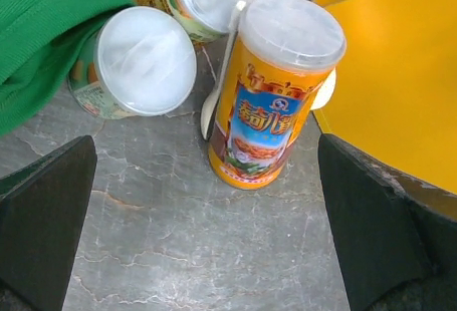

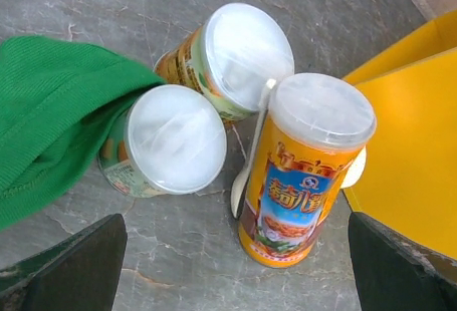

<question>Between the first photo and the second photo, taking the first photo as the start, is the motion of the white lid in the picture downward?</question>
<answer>yes</answer>
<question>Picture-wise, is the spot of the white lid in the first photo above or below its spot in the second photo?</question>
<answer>above</answer>
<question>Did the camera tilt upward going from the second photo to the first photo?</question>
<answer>no</answer>
